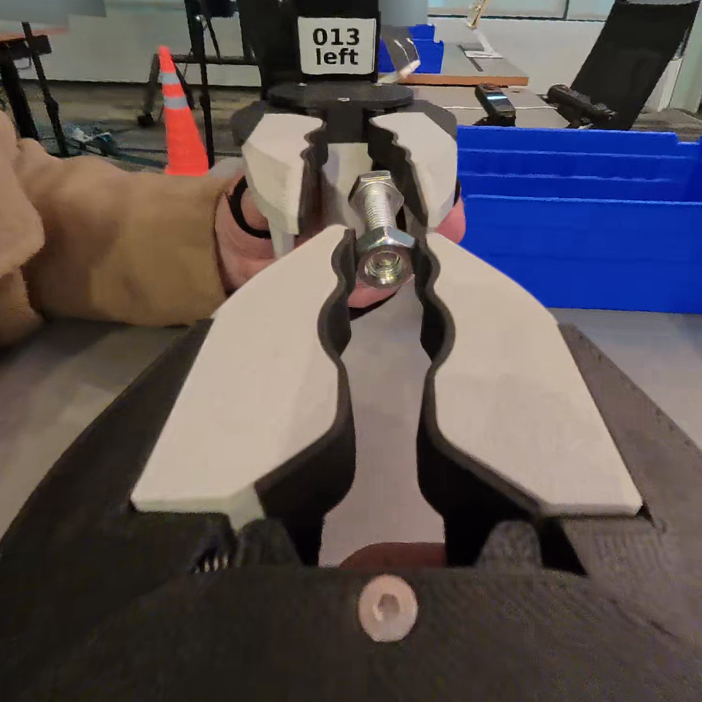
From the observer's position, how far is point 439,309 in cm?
9.8

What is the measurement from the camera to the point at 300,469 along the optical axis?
2.87 inches

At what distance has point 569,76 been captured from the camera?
4299 mm

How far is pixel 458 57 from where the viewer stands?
2.03 m

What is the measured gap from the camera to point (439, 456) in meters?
0.07

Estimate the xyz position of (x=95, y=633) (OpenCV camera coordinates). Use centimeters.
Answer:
(-2.5, 2.6, 5.6)

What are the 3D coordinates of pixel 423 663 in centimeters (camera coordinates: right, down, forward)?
(0.7, 2.8, 5.2)

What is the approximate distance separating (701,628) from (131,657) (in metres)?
0.06

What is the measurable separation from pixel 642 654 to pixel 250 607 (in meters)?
0.04

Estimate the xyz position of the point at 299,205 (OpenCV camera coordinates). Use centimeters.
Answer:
(-1.5, -4.5, 14.3)

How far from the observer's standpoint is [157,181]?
319 mm

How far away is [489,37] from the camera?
4.17 metres

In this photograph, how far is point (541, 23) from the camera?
4.07 m

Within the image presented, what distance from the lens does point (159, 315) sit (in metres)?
0.35
